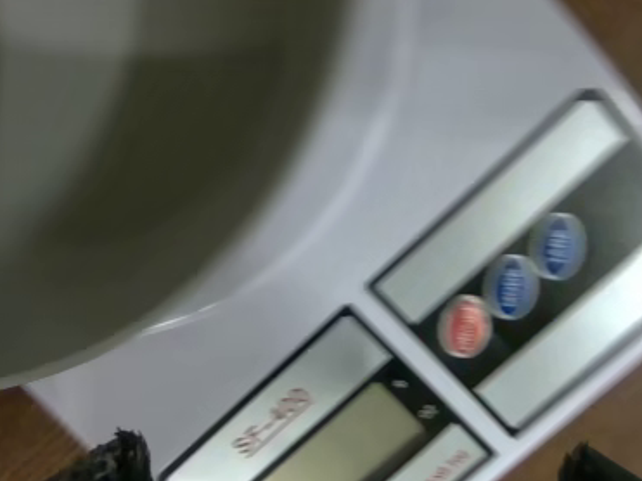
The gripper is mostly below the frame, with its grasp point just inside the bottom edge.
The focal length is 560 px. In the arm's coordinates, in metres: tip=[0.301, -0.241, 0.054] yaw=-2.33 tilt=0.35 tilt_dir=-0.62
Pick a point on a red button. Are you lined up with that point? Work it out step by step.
Red button: pixel (464, 327)
Where the gripper would land: (368, 393)
Error right in the picture ≈ 0.023 m
Error up in the picture ≈ 0.016 m
Picture right, in the arm's axes = (cos(yaw), sin(yaw)) = (cos(-2.33), sin(-2.33)) = (-0.688, -0.725)
Picture up, in the arm's axes = (-sin(yaw), cos(yaw)) = (0.725, -0.688)
Move = error right × picture right + error up × picture up = 0.023 × (-0.688, -0.725) + 0.016 × (0.725, -0.688) = (-0.004, -0.028) m
Goal = tip + move = (0.301, -0.241) + (-0.004, -0.028) = (0.297, -0.269) m
Length of the move = √((-0.004)² + (-0.028)²) = 0.028 m
Lined up (within 0.02 m)? 0.028 ≥ 0.02, so no
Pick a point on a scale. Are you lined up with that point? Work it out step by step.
Scale: pixel (410, 324)
Where the gripper would land: (368, 393)
Error right in the picture ≈ 0.010 m
Error up in the picture ≈ 0.018 m
Picture right, in the arm's axes = (cos(yaw), sin(yaw)) = (cos(-2.33), sin(-2.33)) = (-0.688, -0.725)
Picture up, in the arm's axes = (-sin(yaw), cos(yaw)) = (0.725, -0.688)
Move = error right × picture right + error up × picture up = 0.010 × (-0.688, -0.725) + 0.018 × (0.725, -0.688) = (0.006, -0.020) m
Goal = tip + move = (0.301, -0.241) + (0.006, -0.020) = (0.307, -0.261) m
Length of the move = √(0.006² + (-0.020)²) = 0.021 m
Lined up (within 0.02 m)? 0.021 ≥ 0.02, so no
